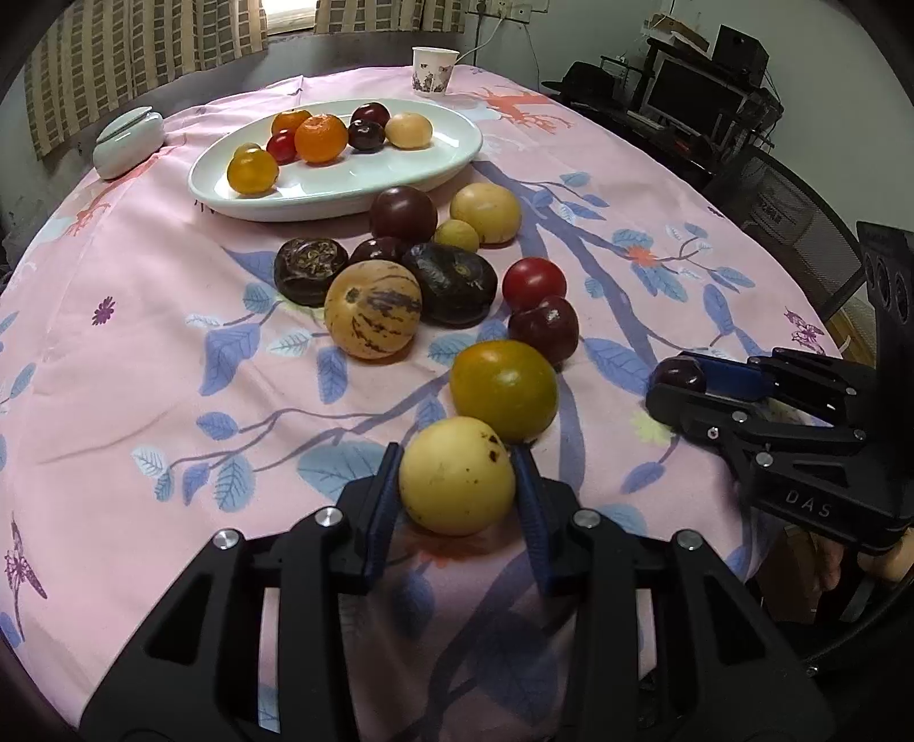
Sweeping your eyes right to left across the picture, which one do you see second, the red tomato at [534, 279] or the striped melon? Answer: the striped melon
Would a robot that believes the striped melon is further right than the red tomato at [534, 279] in this view be mistaken? Answer: yes
